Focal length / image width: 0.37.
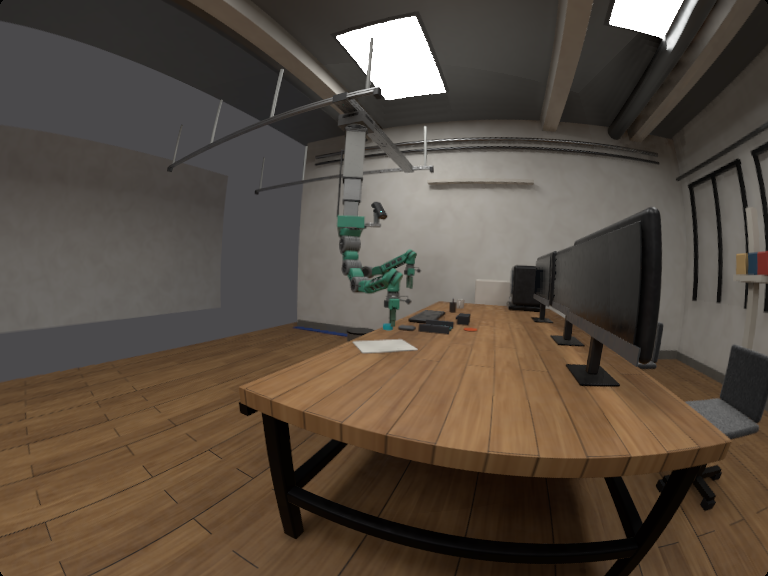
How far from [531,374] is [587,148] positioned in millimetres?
4316

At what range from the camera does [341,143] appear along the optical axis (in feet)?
16.14

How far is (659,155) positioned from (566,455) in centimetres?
539.3

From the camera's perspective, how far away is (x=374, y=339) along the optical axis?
5.199ft

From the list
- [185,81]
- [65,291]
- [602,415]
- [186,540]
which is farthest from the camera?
[65,291]

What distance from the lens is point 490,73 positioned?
2.78 metres

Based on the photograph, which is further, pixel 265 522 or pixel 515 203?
pixel 515 203

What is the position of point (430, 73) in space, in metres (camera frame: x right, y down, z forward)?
(0.590, -2.723, 2.918)

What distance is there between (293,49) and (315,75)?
0.49 metres

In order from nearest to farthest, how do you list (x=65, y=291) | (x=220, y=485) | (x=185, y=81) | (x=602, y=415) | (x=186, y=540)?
(x=602, y=415) < (x=186, y=540) < (x=220, y=485) < (x=185, y=81) < (x=65, y=291)

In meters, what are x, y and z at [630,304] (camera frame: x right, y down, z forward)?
(0.703, 0.047, 0.609)

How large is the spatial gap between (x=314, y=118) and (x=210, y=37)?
8.102 ft

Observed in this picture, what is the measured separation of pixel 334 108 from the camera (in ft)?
11.76

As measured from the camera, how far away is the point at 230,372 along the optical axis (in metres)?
2.73

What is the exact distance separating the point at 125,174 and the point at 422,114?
6191 mm

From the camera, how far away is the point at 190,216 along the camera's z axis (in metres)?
5.93

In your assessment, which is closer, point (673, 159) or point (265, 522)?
point (265, 522)

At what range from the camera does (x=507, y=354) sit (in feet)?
4.30

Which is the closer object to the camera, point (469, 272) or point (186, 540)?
point (186, 540)

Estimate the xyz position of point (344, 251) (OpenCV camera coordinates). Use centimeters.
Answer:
(-25.8, -23.9, 186.1)

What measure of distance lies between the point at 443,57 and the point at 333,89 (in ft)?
4.82

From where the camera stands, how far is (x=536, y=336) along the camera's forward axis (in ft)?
5.58

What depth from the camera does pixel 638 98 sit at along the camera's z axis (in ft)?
6.60
